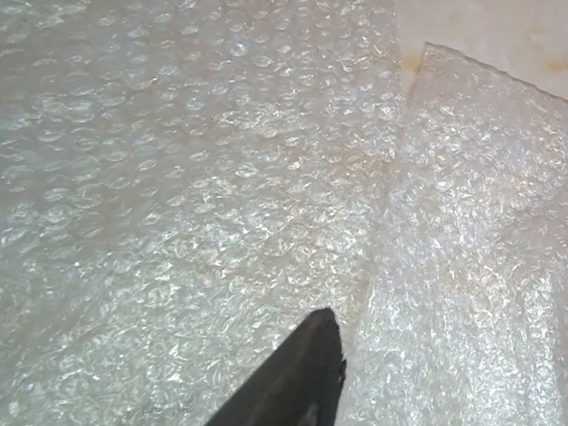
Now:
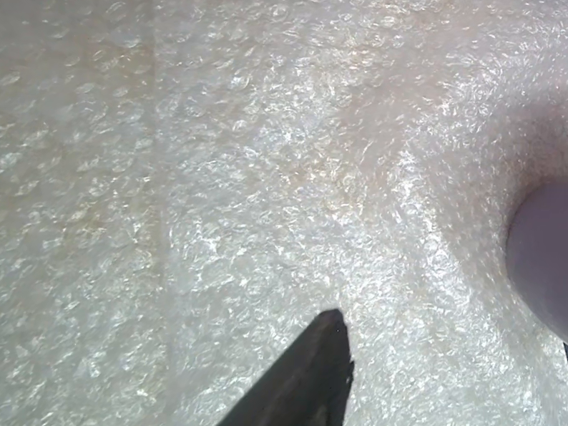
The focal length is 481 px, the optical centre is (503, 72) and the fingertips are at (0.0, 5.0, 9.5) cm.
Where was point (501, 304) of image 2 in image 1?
out of view
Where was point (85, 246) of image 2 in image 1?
[304, 307]
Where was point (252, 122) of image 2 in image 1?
[443, 220]
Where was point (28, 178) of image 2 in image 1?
[286, 243]
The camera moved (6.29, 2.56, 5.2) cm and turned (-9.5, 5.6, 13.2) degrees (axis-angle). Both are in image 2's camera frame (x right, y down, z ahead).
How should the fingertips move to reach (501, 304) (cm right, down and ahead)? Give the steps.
In image 1: out of view, so can't triangulate
Depth by eye ≈ 28.3 cm
Right of the camera ≈ -0.1 cm
Down from the camera ≈ 12.8 cm
Offset = (right, down, depth) − fingertips = (-0.1, 12.8, 28.3) − (0.0, 5.0, 9.5) = (-0.1, 7.8, 18.8) cm
Between the fingers? no
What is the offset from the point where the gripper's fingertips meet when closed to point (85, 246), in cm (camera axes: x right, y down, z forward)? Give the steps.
In image 1: (304, 307)
Lens distortion: small
With the camera's turn undone = (304, 307) rotated by (9.5, -5.6, -13.2) degrees = (313, 264)
Disparity in x = 313 − 85 = 228 px
Pixels from centre = 313 − 503 = -190 px
Depth = (focal length × move right − pixels from centre × move ahead) / disparity = (481 × 6.29 − (-190) × 5.2) / 228 = (3025.49 − (-988)) / 228 = 4013.49 / 228 = 17.6 cm
Right of the camera ≈ -15.4 cm
Down from the camera ≈ 6.0 cm
Offset = (right, down, depth) − fingertips = (-15.4, 6.0, 17.6) − (0.0, 5.0, 9.5) = (-15.4, 1.0, 8.1) cm
Between the fingers? no
